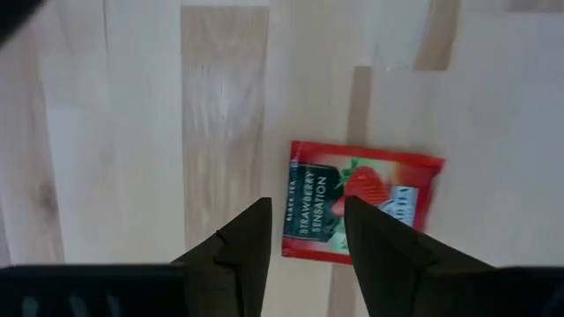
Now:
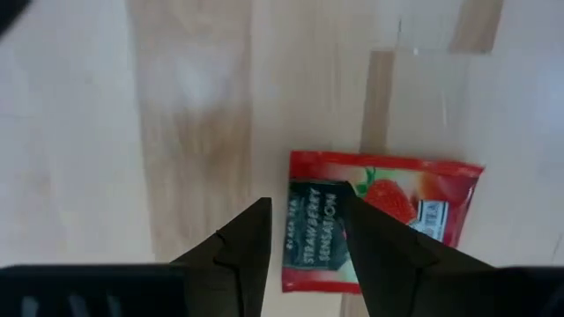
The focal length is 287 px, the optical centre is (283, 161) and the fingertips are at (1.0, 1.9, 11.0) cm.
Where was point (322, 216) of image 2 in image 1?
[315, 194]
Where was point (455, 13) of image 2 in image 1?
[417, 41]
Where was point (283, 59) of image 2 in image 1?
[289, 72]
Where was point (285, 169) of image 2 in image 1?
[287, 157]
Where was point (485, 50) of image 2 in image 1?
[442, 68]
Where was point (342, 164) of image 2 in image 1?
[331, 153]
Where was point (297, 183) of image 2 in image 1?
[296, 166]
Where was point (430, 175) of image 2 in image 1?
[402, 165]
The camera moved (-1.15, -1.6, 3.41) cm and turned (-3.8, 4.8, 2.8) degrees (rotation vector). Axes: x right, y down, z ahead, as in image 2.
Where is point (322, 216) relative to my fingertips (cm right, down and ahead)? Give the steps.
In image 1: (315, 194)
Lens distortion: small
Without the rotation = (315, 194) rotated by (3.8, -4.8, -2.8) degrees = (292, 174)
Shift in y = 174 - 216 = -42 px
Pixels from centre = 174 - 161 = 13 px
Depth = (focal length × move down - pixels from centre × move ahead) / shift = (287 × (-1.6) - 13 × 3.41) / (-42) = (-459.2 - 44.33) / (-42) = -503.53 / (-42) = 12.0 cm
Right of the camera = (x - centre x) × depth / focal length = (322 - 283) × 12.0 / 287 = 1.6 cm
Down from the camera = (y - centre y) × depth / focal length = (216 - 161) × 12.0 / 287 = 2.3 cm
From the fingertips = (right, down, depth) - fingertips = (1.6, 2.3, 12.0) - (1.0, 1.9, 11.0) = (0.6, 0.4, 1.0) cm
Between the fingers? maybe
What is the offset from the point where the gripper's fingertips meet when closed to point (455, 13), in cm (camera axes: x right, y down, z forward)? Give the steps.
In image 1: (417, 41)
Lens distortion: small
Without the rotation = (417, 41) rotated by (3.8, -4.8, -2.8) degrees = (386, 17)
Shift in x = 386 - 455 = -69 px
Pixels from centre = 386 - 283 = 103 px
Depth = (focal length × move right - pixels from centre × move ahead) / shift = (287 × (-1.15) - 103 × 3.41) / (-69) = (-330.05 - 351.23) / (-69) = -681.28 / (-69) = 9.9 cm
Right of the camera = (x - centre x) × depth / focal length = (455 - 283) × 9.9 / 287 = 5.9 cm
Down from the camera = (y - centre y) × depth / focal length = (13 - 161) × 9.9 / 287 = -5.1 cm
From the fingertips = (right, down, depth) - fingertips = (5.9, -5.1, 9.9) - (1.0, 1.9, 11.0) = (4.9, -7.0, -1.1) cm
Between the fingers? no
